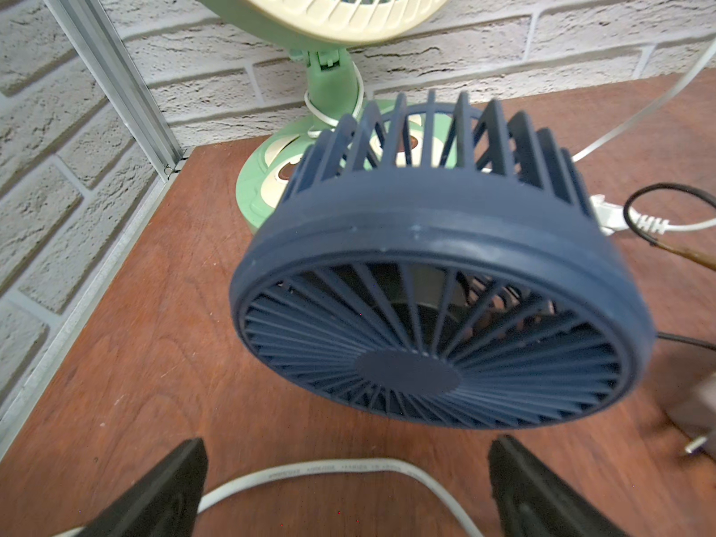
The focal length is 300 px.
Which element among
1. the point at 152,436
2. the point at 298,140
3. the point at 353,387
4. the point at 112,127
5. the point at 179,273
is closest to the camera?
the point at 353,387

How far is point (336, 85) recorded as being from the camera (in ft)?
0.848

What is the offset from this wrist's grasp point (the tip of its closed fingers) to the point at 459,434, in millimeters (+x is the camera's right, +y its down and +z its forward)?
(52, 26, 54)

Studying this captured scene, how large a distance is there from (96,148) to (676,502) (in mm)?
508

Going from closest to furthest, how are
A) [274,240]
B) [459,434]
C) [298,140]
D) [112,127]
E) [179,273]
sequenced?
[274,240]
[459,434]
[179,273]
[298,140]
[112,127]

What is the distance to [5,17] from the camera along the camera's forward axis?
24.6 cm

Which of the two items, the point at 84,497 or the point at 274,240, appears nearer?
the point at 274,240

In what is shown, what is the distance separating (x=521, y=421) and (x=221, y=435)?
15.1 centimetres

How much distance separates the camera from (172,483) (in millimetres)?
75

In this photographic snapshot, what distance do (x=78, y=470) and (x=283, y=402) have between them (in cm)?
12.1

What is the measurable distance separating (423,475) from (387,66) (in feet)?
1.272

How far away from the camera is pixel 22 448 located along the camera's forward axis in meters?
0.181

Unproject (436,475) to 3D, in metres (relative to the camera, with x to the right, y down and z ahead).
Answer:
(0.037, 0.090, 0.140)

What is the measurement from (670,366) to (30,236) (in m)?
0.466

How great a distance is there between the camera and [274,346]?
103 mm

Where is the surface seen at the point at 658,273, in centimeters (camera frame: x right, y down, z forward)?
(18.8, 0.3, 19.2)

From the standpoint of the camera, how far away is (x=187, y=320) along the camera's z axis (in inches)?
8.88

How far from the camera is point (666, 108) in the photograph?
0.987 ft

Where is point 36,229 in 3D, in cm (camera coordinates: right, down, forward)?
(-28.8, -3.3, 26.3)

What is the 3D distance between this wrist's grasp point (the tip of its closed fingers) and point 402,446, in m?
0.067

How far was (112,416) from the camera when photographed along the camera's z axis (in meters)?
0.185

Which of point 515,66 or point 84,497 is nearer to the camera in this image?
point 84,497

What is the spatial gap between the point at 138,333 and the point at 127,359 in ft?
0.064

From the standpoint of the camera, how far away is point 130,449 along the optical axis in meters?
0.170

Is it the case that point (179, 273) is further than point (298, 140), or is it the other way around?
point (298, 140)

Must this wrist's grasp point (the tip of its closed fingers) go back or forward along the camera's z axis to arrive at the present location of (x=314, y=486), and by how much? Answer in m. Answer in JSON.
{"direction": "forward", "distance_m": 0.049}

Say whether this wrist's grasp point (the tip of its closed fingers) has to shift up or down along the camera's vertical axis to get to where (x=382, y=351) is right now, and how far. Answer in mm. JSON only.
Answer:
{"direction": "up", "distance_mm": 27}
